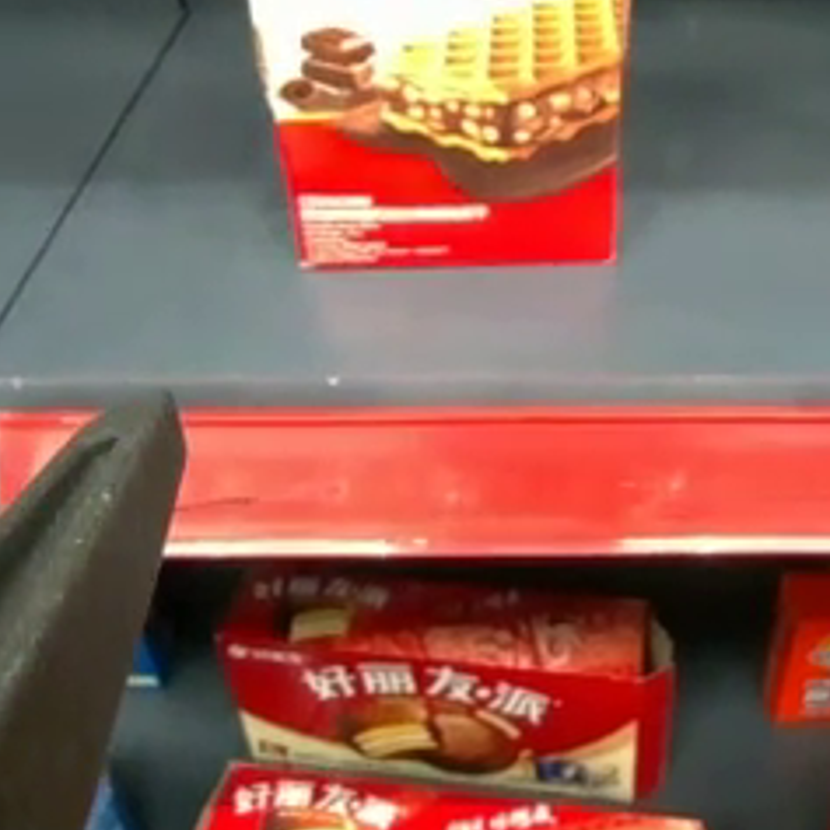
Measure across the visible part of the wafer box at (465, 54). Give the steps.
Actual size: about 9.0 cm
Edge pixels: (257, 54), (625, 54)
Size in the image = 625 - 257 = 368 px
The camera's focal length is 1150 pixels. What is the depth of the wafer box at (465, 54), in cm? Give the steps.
Distance = focal length * actual size / size in the image = 1150 * 9.0 / 368 = 28.1 cm
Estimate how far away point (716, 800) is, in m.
0.585
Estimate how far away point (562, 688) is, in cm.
54.9
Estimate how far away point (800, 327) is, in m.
0.299
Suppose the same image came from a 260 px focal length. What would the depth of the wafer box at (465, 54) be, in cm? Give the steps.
Distance = focal length * actual size / size in the image = 260 * 9.0 / 368 = 6.4 cm
